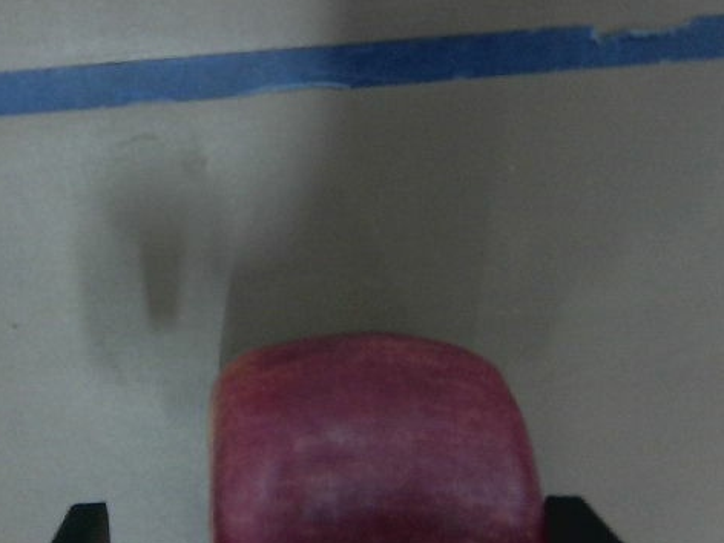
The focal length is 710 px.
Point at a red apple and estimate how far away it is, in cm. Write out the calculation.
Position in the image: (376, 499)
Edges: (213, 480), (536, 480)
Apparent size = 536 - 213 = 323 px
Real size ≈ 6.1 cm
Depth = focal length * real size / apparent size = 710 * 6.1 / 323 = 13.4 cm
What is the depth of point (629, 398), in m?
0.193
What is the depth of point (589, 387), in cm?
19.2
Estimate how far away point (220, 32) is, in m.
0.159
